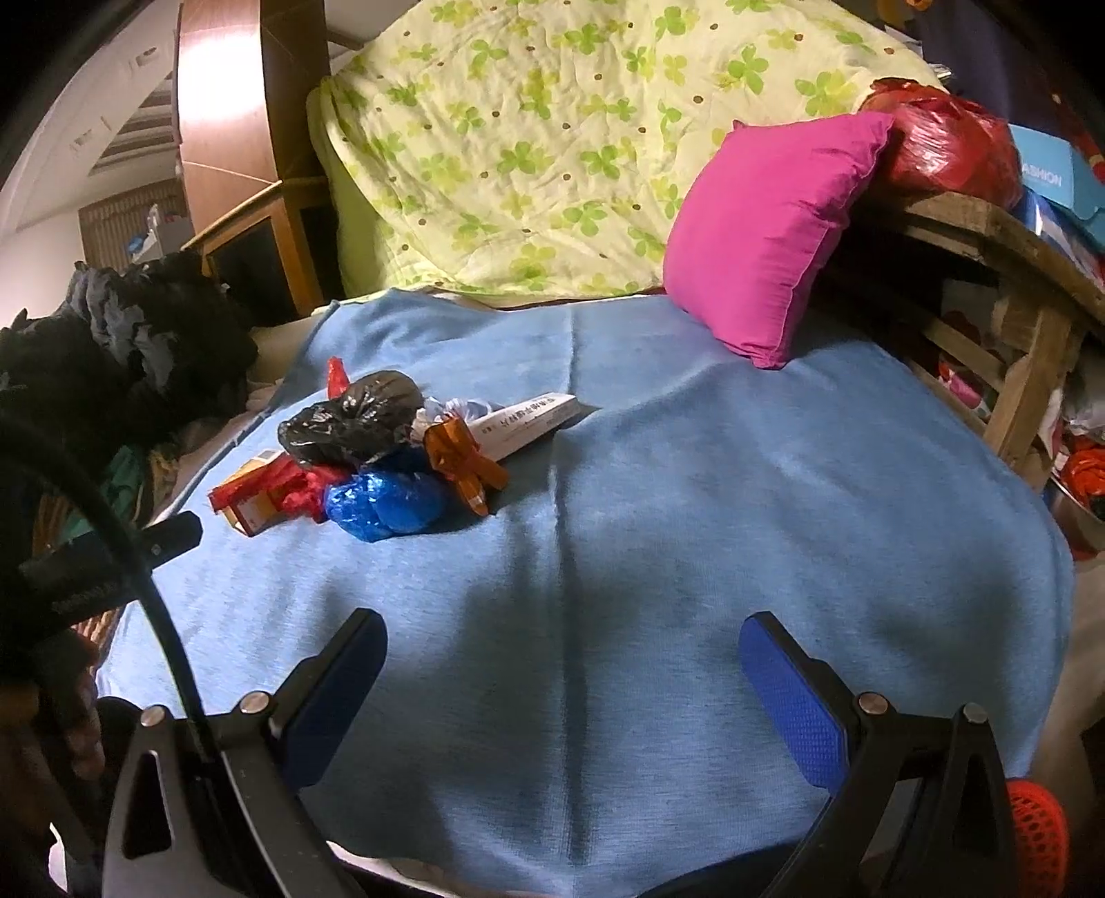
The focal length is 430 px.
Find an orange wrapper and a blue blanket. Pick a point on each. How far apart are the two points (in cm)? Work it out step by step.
Orange wrapper: pixel (463, 463), depth ~ 28.3 cm
Blue blanket: pixel (726, 498), depth ~ 27.9 cm
Offset in the image plane ~ 18.2 cm
Depth offset = 28.3 - 27.9 = 0.4 cm
Total distance = sqrt(offset in the image plane**2 + depth offset**2) = sqrt(18.2**2 + 0.4**2) = 18.2 cm
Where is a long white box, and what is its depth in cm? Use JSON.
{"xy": [529, 422], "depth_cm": 34.5}
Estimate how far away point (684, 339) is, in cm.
51.2
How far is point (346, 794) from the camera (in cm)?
15.0
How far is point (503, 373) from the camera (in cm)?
49.2
